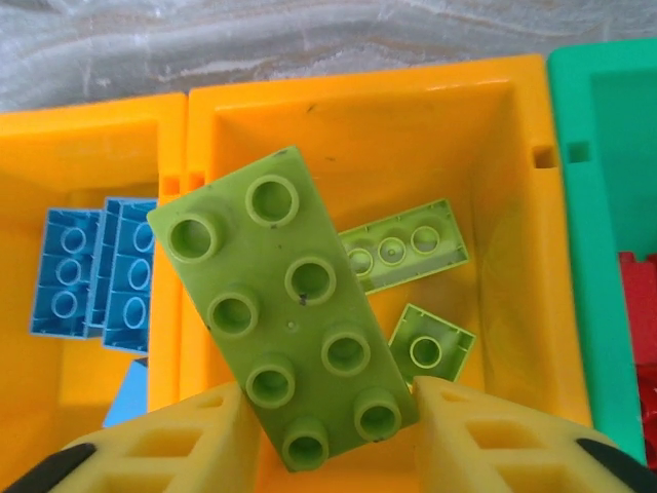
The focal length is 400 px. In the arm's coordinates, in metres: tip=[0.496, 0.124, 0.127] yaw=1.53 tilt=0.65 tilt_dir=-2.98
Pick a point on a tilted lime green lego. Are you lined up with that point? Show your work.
Tilted lime green lego: at (282, 308)
Spot straight below the gripper: (334, 398)
Offset right in the picture ≈ -0.007 m
Offset up in the picture ≈ 0.021 m
Picture right, in the arm's axes = (cos(yaw), sin(yaw)) = (cos(1.53), sin(1.53)) = (0.041, 0.999)
Picture up, in the arm's axes = (-sin(yaw), cos(yaw)) = (-0.999, 0.041)
Move = offset right * picture right + offset up * picture up = -0.007 * (0.041, 0.999) + 0.021 * (-0.999, 0.041) = (-0.021, -0.006) m
Goal = tip + move = (0.496, 0.124) + (-0.021, -0.006) = (0.475, 0.118) m
Length of the move = sqrt((-0.021)^2 + (-0.006)^2) = 0.022 m
Lined up (within 0.02 m)? 0.022 >= 0.02, so no
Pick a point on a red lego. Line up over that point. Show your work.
Red lego: at (639, 298)
Spot straight below the gripper: (334, 398)
Offset right in the picture ≈ 0.106 m
Offset up in the picture ≈ 0.025 m
Picture right, in the arm's axes = (cos(yaw), sin(yaw)) = (cos(1.53), sin(1.53)) = (0.041, 0.999)
Picture up, in the arm's axes = (-sin(yaw), cos(yaw)) = (-0.999, 0.041)
Move = offset right * picture right + offset up * picture up = 0.106 * (0.041, 0.999) + 0.025 * (-0.999, 0.041) = (-0.021, 0.107) m
Goal = tip + move = (0.496, 0.124) + (-0.021, 0.107) = (0.475, 0.231) m
Length of the move = sqrt((-0.021)^2 + 0.107^2) = 0.109 m
Already lined up (within 0.02 m)? 0.109 >= 0.02, so no
